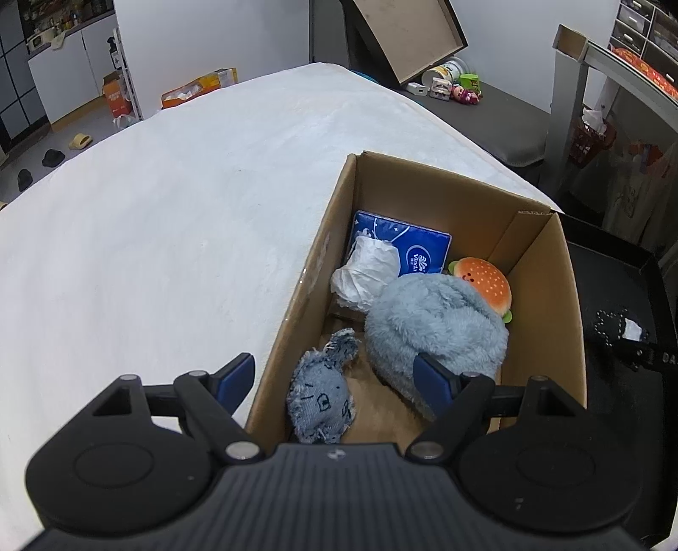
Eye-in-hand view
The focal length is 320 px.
nearer of the burger plush and the spot at 560,305:
the spot at 560,305
pixel of the cardboard box:
538,271
blue tissue pack (x, y):
407,246
denim toy position in the image:
322,394
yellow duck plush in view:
false
